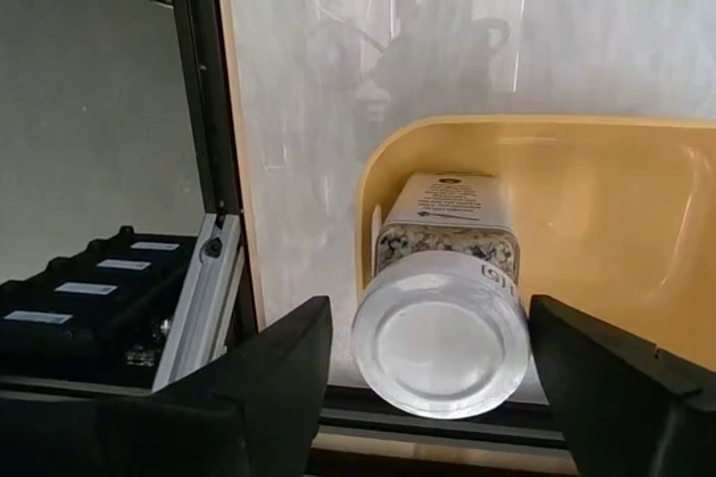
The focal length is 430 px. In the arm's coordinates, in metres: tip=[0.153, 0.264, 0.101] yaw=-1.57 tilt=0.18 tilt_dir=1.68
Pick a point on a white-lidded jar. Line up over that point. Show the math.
White-lidded jar: pixel (442, 312)
Going straight down, the gripper lands at: (436, 312)
Offset right in the picture ~ 0.002 m
Offset up in the picture ~ 0.002 m
Picture right, in the arm's axes = (cos(yaw), sin(yaw)) = (cos(-1.57), sin(-1.57)) = (0.001, -1.000)
Picture up, in the arm's axes = (-sin(yaw), cos(yaw)) = (1.000, 0.001)
Move = offset right * picture right + offset up * picture up = 0.002 * (0.001, -1.000) + 0.002 * (1.000, 0.001) = (0.002, -0.002) m
Goal = tip + move = (0.153, 0.264) + (0.002, -0.002) = (0.155, 0.262) m
Length of the move = sqrt(0.002**2 + (-0.002)**2) = 0.003 m
Already lined up (within 0.02 m)? 0.003 < 0.02, so yes
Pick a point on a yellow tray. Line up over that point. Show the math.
Yellow tray: pixel (625, 239)
Going straight down, the gripper lands at: (436, 312)
Offset right in the picture ~ 0.080 m
Offset up in the picture ~ -0.017 m (measured in the arm's xy plane; from this camera angle, the point appears above the landing spot)
Picture right, in the arm's axes = (cos(yaw), sin(yaw)) = (cos(-1.57), sin(-1.57)) = (0.001, -1.000)
Picture up, in the arm's axes = (-sin(yaw), cos(yaw)) = (1.000, 0.001)
Move = offset right * picture right + offset up * picture up = 0.080 * (0.001, -1.000) + (-0.017) * (1.000, 0.001) = (-0.017, -0.080) m
Goal = tip + move = (0.153, 0.264) + (-0.017, -0.080) = (0.136, 0.184) m
Length of the move = sqrt((-0.017)**2 + (-0.080)**2) = 0.082 m
Already lined up (within 0.02 m)? 0.082 >= 0.02, so no
